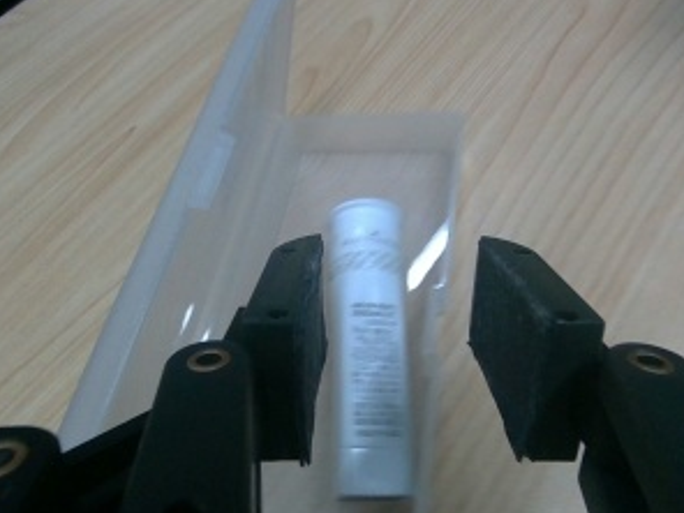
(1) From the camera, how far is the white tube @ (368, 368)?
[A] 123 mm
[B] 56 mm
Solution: [A]
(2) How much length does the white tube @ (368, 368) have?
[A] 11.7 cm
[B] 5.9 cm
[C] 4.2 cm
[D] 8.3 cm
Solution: [D]
